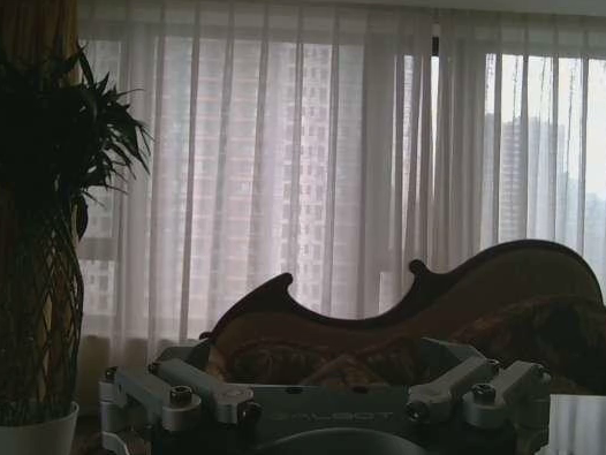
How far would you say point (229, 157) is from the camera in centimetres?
243.9

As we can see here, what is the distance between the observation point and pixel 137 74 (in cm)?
244.2

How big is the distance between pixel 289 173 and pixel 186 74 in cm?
77.2

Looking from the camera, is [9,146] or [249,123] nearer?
[9,146]

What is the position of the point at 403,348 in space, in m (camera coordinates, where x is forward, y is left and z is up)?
(1.668, -0.371, -0.448)

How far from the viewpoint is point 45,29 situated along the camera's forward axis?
2.279 meters

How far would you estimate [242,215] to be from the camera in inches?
95.56

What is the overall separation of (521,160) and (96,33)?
2.430 m

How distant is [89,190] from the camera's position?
238.0 centimetres

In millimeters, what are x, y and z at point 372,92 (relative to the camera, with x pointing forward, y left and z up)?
(2508, -377, 735)

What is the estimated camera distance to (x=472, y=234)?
251.8cm

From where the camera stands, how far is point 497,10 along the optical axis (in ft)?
7.883

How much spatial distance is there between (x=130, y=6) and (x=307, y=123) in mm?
1142

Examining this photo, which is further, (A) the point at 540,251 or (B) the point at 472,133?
(B) the point at 472,133

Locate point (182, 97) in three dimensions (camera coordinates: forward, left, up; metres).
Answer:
(2.444, 0.650, 0.700)

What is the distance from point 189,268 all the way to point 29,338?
0.877 metres

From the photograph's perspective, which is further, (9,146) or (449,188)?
(449,188)

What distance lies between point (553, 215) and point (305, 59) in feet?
5.319

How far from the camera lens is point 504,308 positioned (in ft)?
5.669

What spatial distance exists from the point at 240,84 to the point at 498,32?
4.833 feet

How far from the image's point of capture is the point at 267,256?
242.5cm
